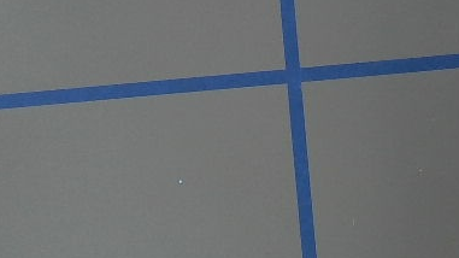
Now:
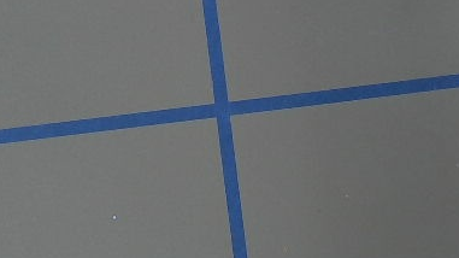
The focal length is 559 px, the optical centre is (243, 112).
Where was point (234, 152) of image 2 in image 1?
[304, 120]
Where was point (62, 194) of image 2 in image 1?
[128, 156]
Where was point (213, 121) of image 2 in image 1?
[284, 87]
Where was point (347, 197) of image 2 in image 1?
[421, 171]
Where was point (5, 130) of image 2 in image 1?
[73, 90]
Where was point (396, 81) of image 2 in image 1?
out of view
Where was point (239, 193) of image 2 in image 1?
[307, 162]
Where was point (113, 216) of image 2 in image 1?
[179, 180]
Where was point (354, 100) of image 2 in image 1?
[433, 70]
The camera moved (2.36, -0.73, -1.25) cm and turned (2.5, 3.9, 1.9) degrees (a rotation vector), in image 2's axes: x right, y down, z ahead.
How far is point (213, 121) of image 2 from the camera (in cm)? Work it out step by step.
In image 1: (284, 87)
Lens distortion: small
Without the rotation = (284, 87) rotated by (-2.5, -3.9, -1.9) degrees = (245, 111)
Shift in x = 245 - 213 = 32 px
Pixels from centre = 245 - 243 = 2 px
Depth = (focal length * move right - pixels from centre * move ahead) / shift = (559 * 2.36 - 2 * (-1.25)) / 32 = (1319.24 - (-2.5)) / 32 = 1321.74 / 32 = 41.3 cm
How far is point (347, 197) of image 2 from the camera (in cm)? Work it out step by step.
In image 1: (421, 171)
Lens distortion: small
Without the rotation = (421, 171) rotated by (-2.5, -3.9, -1.9) degrees = (383, 189)
Shift in x = 383 - 347 = 36 px
Pixels from centre = 383 - 243 = 140 px
Depth = (focal length * move right - pixels from centre * move ahead) / shift = (559 * 2.36 - 140 * (-1.25)) / 36 = (1319.24 - (-175)) / 36 = 1494.24 / 36 = 41.5 cm
